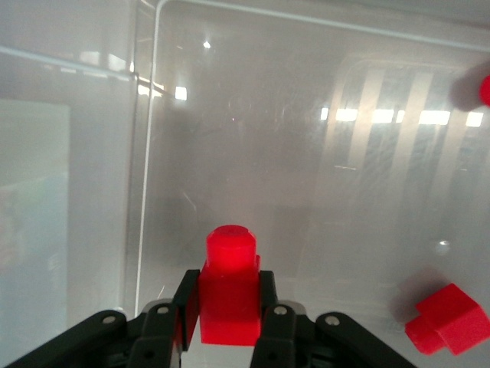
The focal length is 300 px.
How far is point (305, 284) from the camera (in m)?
0.251
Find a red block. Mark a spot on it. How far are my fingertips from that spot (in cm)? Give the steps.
Where the fingertips would meet: pixel (228, 299), depth ≈ 16.4 cm
Red block: pixel (230, 294), depth ≈ 14.5 cm
Ahead = object depth - fingertip depth = 14.5 - 16.4 = -1.9 cm
Right of the fingertips ≈ 0.2 cm
Down from the fingertips ≈ -1.0 cm
Straight-line distance = √(ahead² + right² + down²) = √((-1.9)² + 0.2² + (-1.0)²) = 2.2 cm
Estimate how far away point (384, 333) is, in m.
0.265
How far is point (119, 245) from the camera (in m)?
0.243
